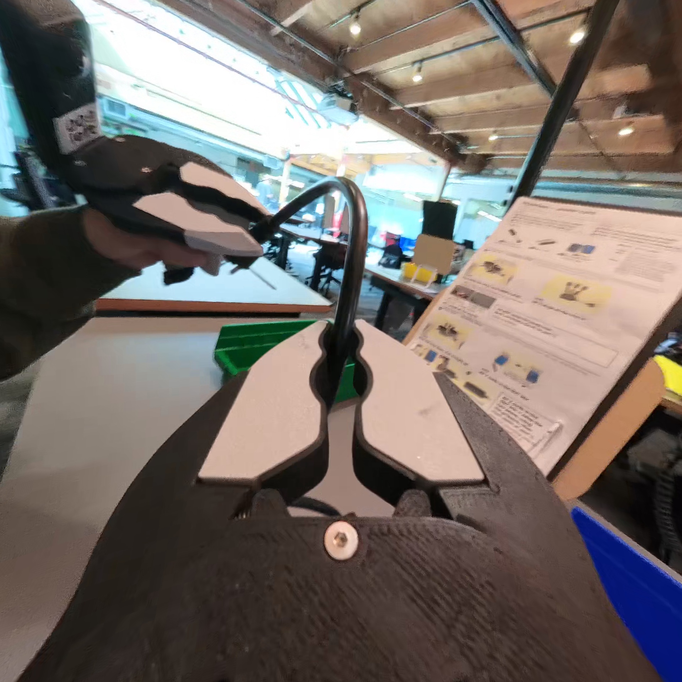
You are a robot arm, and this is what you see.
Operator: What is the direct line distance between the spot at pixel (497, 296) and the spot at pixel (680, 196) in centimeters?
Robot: About 708.4 centimetres.
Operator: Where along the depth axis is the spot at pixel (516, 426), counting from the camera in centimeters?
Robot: About 41.6 centimetres.
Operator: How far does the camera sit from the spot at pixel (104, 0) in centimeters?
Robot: About 384.3 centimetres.
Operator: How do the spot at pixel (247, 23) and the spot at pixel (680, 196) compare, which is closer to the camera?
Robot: The spot at pixel (247, 23).
